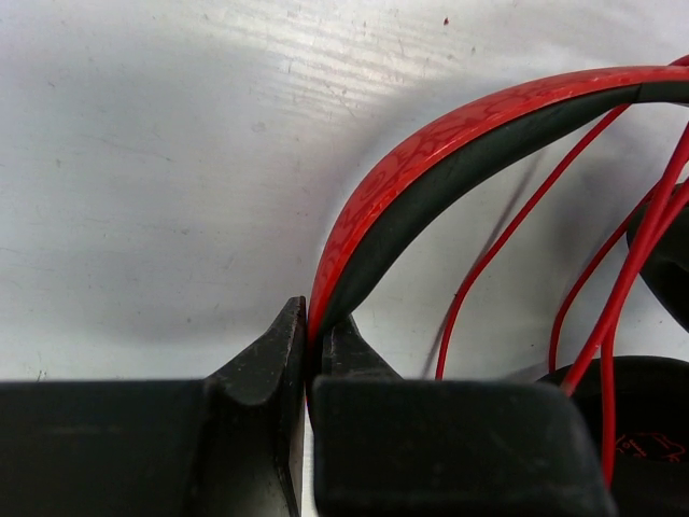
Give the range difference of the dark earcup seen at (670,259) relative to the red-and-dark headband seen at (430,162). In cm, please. The depth offset of the dark earcup seen at (670,259) relative to the red-and-dark headband seen at (430,162) is 3.9cm.
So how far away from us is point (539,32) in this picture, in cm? Point (539,32) lies at roughly 14.6cm from the camera.
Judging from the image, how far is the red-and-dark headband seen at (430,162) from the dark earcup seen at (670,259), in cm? The red-and-dark headband seen at (430,162) and the dark earcup seen at (670,259) sit about 10.0cm from each other.
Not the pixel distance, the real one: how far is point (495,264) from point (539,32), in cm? The estimated distance from point (539,32) to point (495,264) is 8.7cm.
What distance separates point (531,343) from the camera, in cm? From where the picture was taken, point (531,343) is about 19.8cm away.
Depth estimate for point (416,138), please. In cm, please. Looking through the camera, point (416,138) is about 11.1cm away.
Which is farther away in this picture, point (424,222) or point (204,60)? Depth comparison of point (424,222) and point (204,60): the farther is point (204,60).
